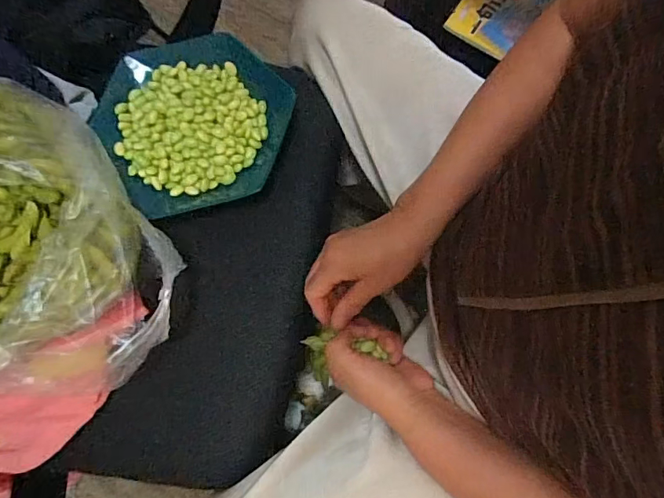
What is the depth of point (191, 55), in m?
0.438
